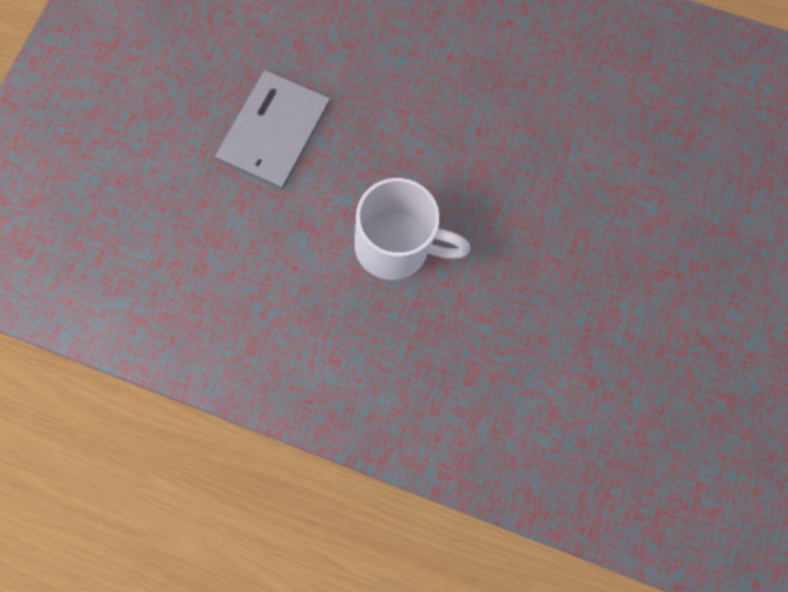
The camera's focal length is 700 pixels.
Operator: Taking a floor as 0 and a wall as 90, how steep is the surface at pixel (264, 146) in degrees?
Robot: 0°
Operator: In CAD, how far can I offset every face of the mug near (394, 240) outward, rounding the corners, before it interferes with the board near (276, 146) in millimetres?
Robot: 90 millimeters
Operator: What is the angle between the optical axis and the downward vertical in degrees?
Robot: 15°
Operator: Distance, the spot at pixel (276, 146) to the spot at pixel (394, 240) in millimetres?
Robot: 160 millimeters
